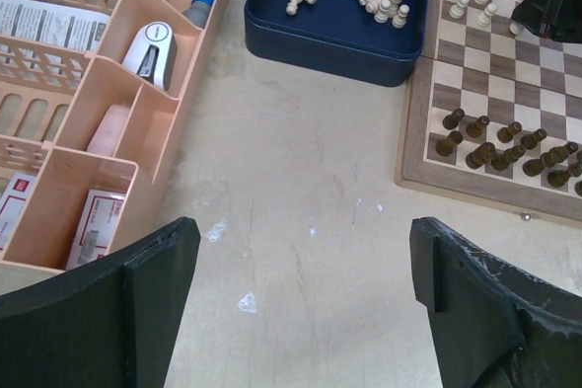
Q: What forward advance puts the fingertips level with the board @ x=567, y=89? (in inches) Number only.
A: 11.7
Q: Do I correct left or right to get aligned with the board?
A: right
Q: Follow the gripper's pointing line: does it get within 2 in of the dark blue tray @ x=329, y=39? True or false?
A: False
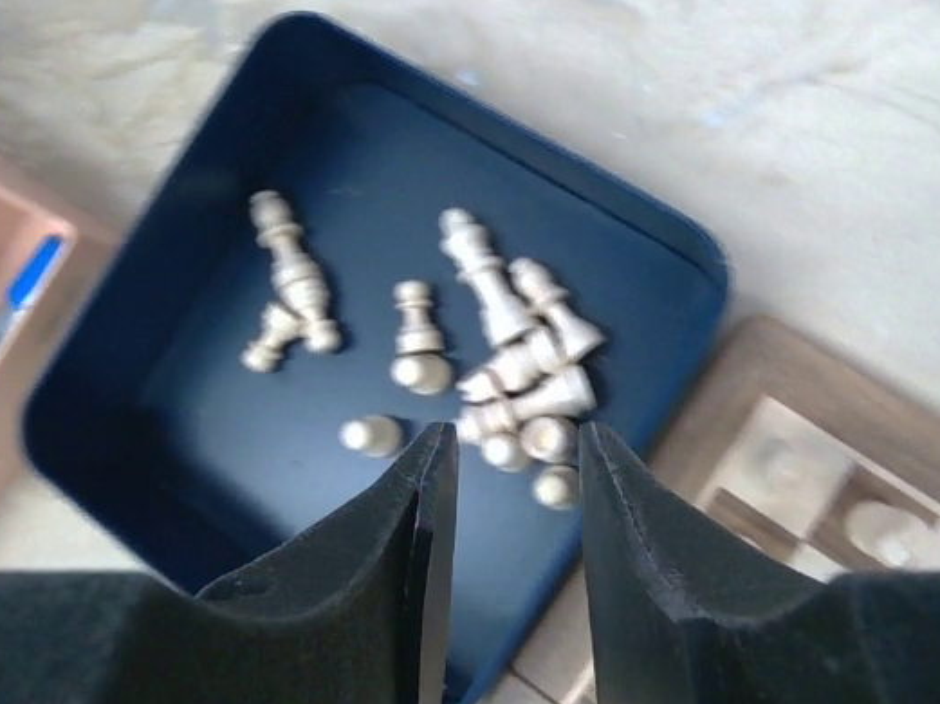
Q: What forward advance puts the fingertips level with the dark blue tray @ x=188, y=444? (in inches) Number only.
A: 3.4
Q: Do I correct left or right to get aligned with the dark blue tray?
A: left
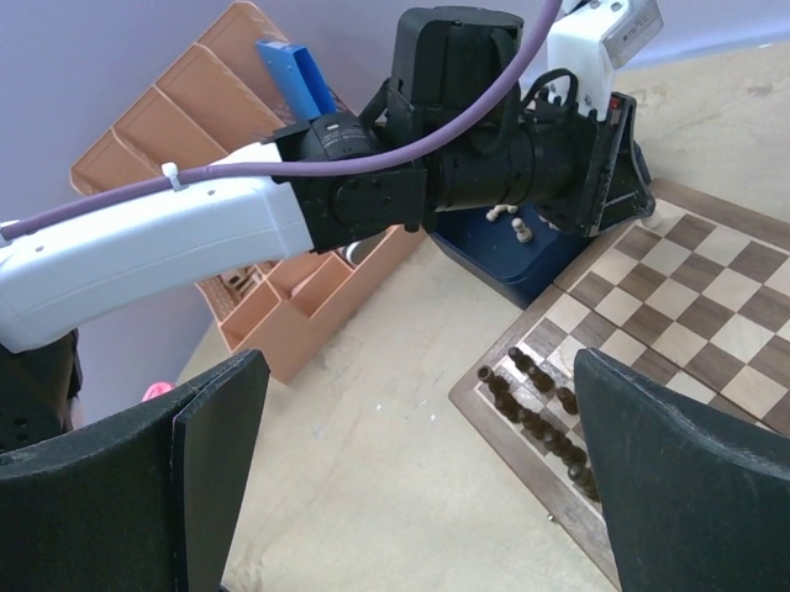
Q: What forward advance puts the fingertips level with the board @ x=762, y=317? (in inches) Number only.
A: 6.0
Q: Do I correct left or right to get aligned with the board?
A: right
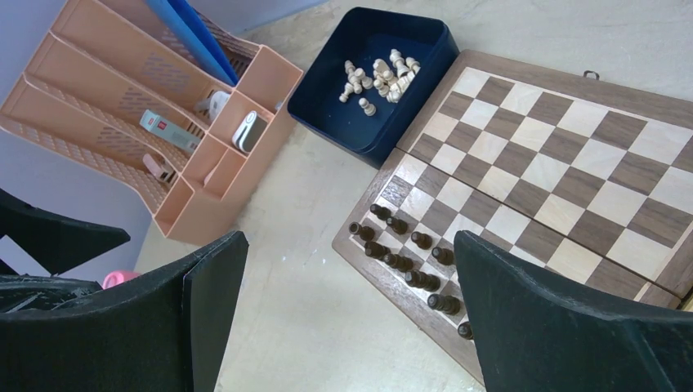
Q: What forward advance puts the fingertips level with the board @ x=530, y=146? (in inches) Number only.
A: 6.8
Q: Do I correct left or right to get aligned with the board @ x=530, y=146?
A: right
